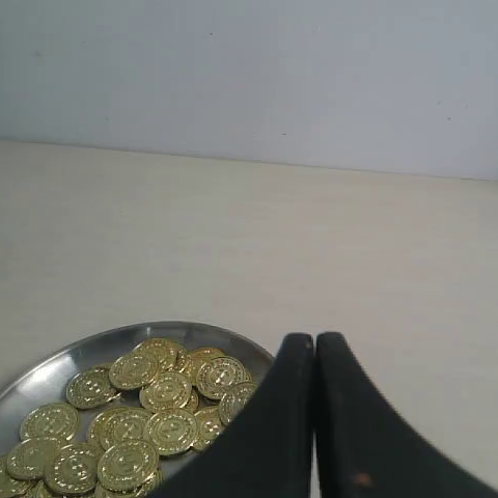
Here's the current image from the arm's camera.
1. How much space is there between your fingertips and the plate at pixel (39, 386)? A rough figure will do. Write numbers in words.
Thirty-two centimetres.
